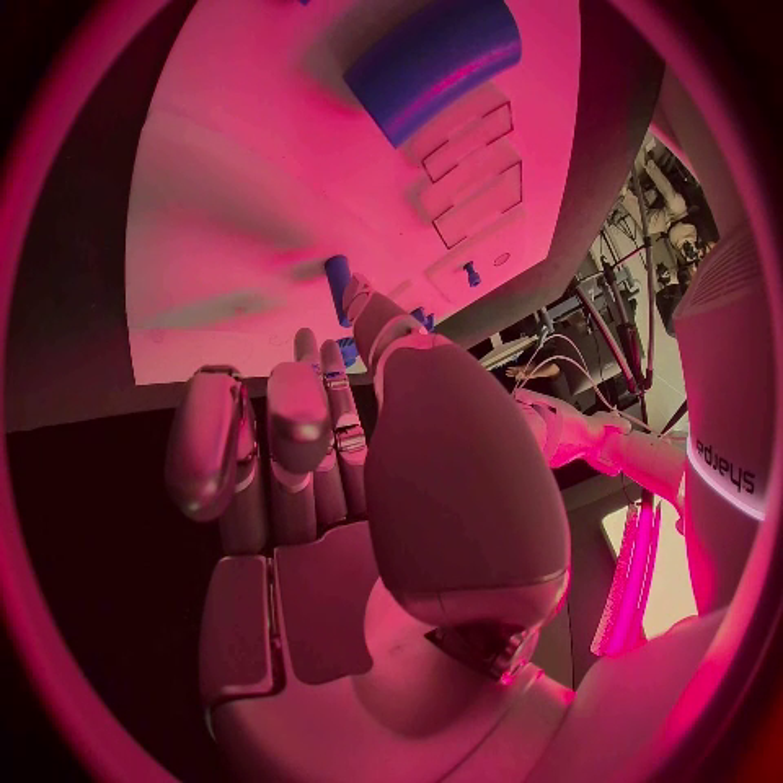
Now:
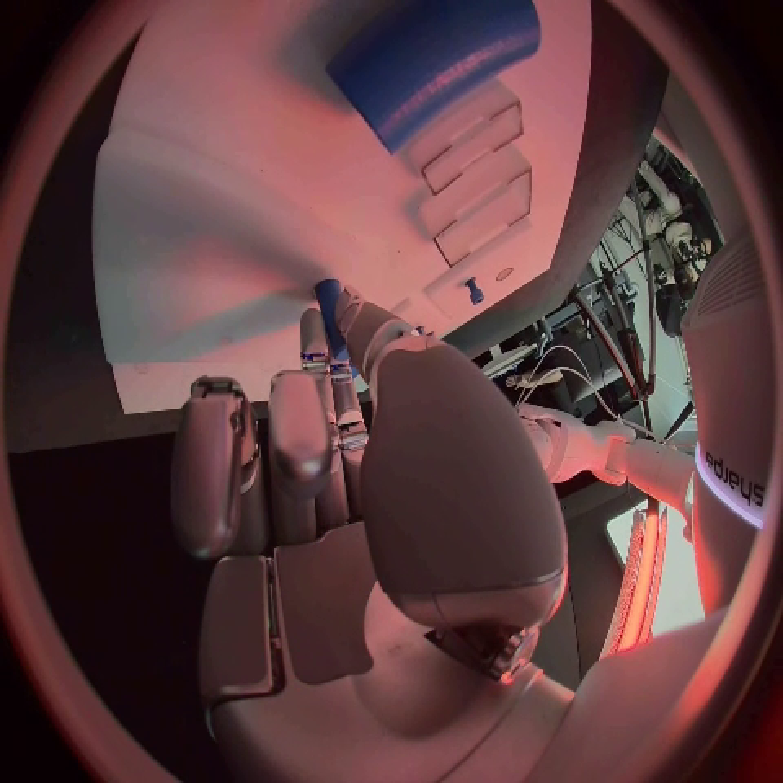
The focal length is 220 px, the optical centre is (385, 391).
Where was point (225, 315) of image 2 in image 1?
[241, 287]
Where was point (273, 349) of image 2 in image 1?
[282, 323]
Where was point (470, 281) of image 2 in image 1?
[468, 264]
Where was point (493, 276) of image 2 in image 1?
[490, 261]
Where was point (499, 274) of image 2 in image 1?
[497, 259]
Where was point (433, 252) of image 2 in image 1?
[432, 234]
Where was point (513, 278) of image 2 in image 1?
[510, 264]
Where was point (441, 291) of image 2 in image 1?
[440, 272]
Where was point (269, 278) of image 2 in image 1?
[284, 253]
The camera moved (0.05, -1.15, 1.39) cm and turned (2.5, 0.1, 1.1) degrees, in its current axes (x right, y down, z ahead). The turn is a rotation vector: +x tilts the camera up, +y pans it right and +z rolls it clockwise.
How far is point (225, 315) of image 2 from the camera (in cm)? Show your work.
Same point in image 1: (241, 287)
Lens distortion: too large to triangulate
Depth ≈ 11.5 cm
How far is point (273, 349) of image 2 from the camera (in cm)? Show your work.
Same point in image 1: (282, 323)
Lens distortion: too large to triangulate
Depth ≈ 17.4 cm
